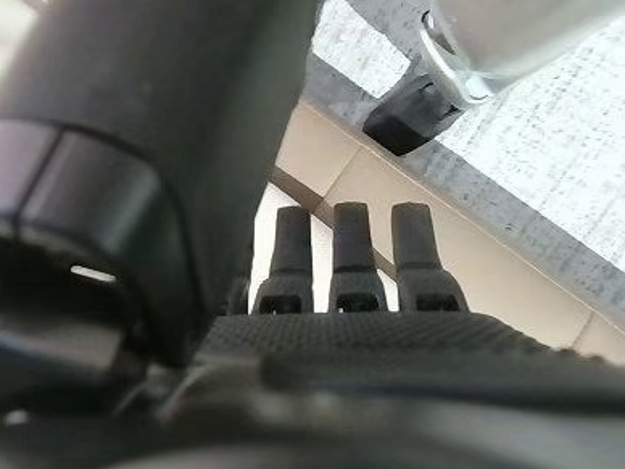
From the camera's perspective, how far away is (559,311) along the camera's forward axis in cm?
43.7

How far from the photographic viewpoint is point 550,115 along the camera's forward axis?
0.567 metres

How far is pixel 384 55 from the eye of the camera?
61.2 centimetres

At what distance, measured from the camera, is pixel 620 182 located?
22.81 inches

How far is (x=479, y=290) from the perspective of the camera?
41.9cm

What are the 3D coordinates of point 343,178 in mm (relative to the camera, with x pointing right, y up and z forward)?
(27, 48, 410)

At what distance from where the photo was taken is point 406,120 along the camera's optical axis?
578mm

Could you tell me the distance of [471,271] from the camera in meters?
0.423

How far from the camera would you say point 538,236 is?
609 mm

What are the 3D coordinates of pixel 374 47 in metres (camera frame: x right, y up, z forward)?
(0.079, 0.238, 0.610)

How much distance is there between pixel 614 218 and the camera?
23.26 inches

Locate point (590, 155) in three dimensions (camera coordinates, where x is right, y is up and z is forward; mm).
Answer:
(313, 91, 574)
